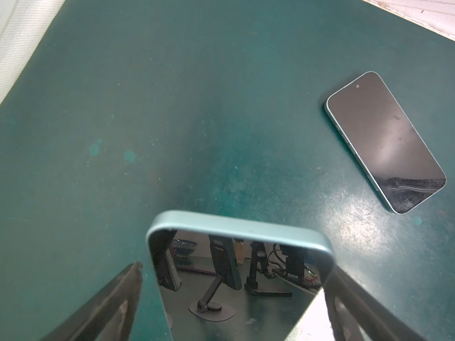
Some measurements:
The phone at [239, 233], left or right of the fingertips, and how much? Right by 0.3 centimetres.
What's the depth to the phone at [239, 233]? 6.6 centimetres.
